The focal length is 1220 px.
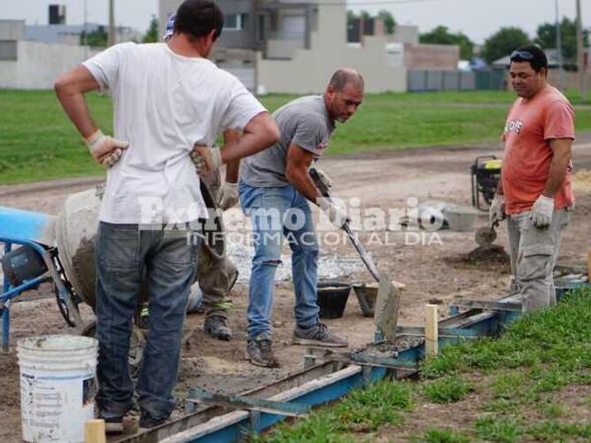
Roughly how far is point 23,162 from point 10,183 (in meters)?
3.33

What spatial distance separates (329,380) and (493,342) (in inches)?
58.4

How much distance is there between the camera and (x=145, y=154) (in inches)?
220

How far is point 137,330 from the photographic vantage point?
7165mm

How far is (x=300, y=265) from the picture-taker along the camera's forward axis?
333 inches

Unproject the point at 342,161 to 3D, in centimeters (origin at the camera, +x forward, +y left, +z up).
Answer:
(2286, -88, 112)

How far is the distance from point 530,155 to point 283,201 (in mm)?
1673

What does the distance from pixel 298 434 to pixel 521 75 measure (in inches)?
139

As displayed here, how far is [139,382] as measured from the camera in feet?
19.4

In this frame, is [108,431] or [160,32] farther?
[160,32]

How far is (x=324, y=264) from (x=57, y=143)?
13763 millimetres

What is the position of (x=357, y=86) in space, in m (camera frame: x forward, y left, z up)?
(7.95, -0.41, 0.88)

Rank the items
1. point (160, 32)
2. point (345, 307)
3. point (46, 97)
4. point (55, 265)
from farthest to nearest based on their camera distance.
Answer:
point (46, 97), point (160, 32), point (345, 307), point (55, 265)

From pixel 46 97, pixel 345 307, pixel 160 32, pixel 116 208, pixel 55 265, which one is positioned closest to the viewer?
pixel 116 208

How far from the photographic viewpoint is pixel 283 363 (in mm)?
8023

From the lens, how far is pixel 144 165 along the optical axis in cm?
559

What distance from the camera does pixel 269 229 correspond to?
8.02 metres

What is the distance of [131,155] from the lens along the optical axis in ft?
18.3

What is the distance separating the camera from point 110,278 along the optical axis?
5.74 m

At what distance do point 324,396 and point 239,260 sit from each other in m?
5.70

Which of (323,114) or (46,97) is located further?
(46,97)

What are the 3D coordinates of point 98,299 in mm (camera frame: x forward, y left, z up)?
(5860, 948, -378)

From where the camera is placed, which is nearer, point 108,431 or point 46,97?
point 108,431
